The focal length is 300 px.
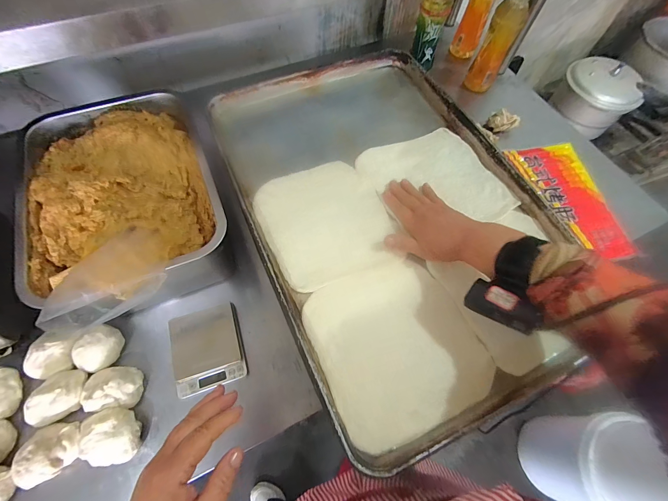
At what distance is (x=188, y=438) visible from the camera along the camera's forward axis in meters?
0.266

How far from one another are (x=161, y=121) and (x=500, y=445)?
4.779 ft

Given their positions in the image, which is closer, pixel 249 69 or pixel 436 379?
pixel 436 379

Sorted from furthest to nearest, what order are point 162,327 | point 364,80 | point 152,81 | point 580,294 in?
point 152,81 > point 364,80 > point 162,327 > point 580,294

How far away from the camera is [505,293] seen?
12.68 inches

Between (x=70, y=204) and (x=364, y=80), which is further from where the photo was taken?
(x=364, y=80)

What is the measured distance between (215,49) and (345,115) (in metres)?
0.457

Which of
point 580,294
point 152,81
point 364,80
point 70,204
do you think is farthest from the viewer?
point 152,81

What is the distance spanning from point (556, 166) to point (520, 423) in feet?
3.321

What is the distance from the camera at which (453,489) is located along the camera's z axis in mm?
376

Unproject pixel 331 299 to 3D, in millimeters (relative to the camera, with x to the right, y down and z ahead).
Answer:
(-3, 65, 401)

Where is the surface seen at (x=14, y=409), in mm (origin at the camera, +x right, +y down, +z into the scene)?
(-470, 234, 449)

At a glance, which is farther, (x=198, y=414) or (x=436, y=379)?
(x=436, y=379)

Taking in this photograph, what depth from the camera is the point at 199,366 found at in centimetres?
46.1

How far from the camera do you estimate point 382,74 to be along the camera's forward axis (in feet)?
1.971

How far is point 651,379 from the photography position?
24.4 centimetres

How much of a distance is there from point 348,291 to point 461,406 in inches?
7.32

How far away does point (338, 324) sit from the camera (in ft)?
1.270

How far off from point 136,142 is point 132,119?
4.5cm

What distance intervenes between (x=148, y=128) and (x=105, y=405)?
17.06 inches

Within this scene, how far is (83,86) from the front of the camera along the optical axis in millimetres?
694

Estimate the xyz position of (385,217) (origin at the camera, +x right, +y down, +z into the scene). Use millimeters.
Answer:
(77, -49, 456)

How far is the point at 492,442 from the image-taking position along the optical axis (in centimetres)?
114.8
